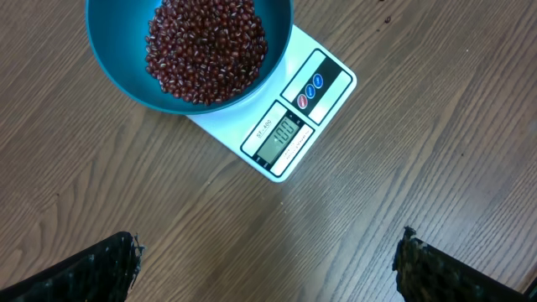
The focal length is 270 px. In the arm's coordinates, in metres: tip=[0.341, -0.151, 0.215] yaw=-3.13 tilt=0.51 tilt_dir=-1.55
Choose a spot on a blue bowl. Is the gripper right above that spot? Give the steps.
Blue bowl: pixel (118, 18)
Spot straight below the gripper: (269, 191)
Error right in the image: about -0.140 m
Error up in the image: about 0.164 m
Image right, in the arm's axes = (cos(yaw), sin(yaw)) = (cos(-3.13), sin(-3.13)) = (-1.000, -0.012)
Image up, in the arm's axes = (-sin(yaw), cos(yaw)) = (0.012, -1.000)
Move = error right * image right + error up * image up = -0.140 * (-1.000, -0.012) + 0.164 * (0.012, -1.000) = (0.142, -0.162) m
New position = tip + move = (0.341, -0.151) + (0.142, -0.162) = (0.483, -0.313) m
Length of the move = sqrt(0.142^2 + (-0.162)^2) = 0.215 m
Lined up (within 0.02 m)? 0.215 >= 0.02, so no
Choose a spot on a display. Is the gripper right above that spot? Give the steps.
Display: pixel (284, 132)
Spot straight below the gripper: (269, 191)
Error right in the image: about 0.016 m
Error up in the image: about 0.066 m
Image right, in the arm's axes = (cos(yaw), sin(yaw)) = (cos(-3.13), sin(-3.13)) = (-1.000, -0.012)
Image up, in the arm's axes = (-sin(yaw), cos(yaw)) = (0.012, -1.000)
Move = error right * image right + error up * image up = 0.016 * (-1.000, -0.012) + 0.066 * (0.012, -1.000) = (-0.015, -0.066) m
New position = tip + move = (0.341, -0.151) + (-0.015, -0.066) = (0.326, -0.217) m
Length of the move = sqrt((-0.015)^2 + (-0.066)^2) = 0.068 m
Lined up (within 0.02 m)? 0.068 >= 0.02, so no
